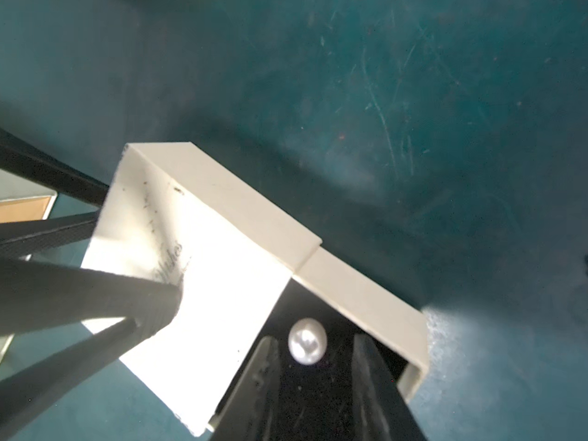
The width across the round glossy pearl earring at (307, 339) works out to 1.3 centimetres.
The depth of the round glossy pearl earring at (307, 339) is 10.3 centimetres.
